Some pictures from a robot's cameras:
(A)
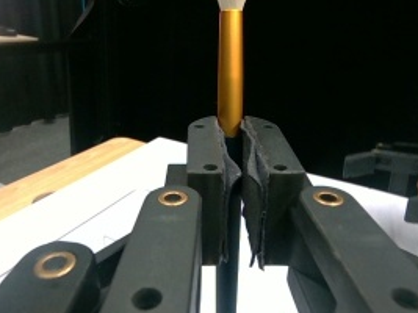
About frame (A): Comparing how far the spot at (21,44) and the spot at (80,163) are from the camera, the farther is the spot at (21,44).
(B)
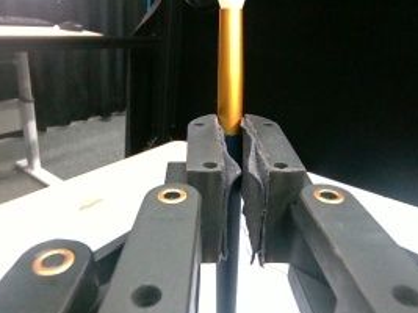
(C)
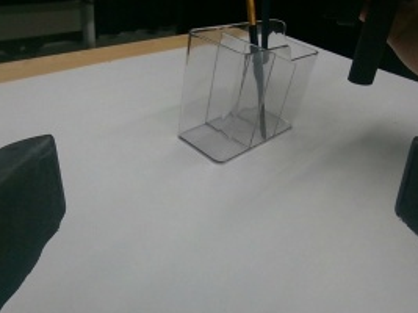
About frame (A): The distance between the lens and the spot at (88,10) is 53.4 inches.
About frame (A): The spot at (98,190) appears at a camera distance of 18.4 inches.
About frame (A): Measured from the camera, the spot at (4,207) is 17.3 inches away.
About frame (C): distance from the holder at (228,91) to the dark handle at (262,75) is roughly 1.2 inches
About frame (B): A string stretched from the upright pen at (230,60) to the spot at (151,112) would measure 54.6 inches.
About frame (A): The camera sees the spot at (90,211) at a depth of 16.4 inches.
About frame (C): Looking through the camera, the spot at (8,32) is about 63.9 inches away.
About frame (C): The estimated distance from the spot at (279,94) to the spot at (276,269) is 6.4 inches.
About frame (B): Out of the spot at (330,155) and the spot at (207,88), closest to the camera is the spot at (330,155).
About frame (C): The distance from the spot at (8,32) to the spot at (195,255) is 71.7 inches.
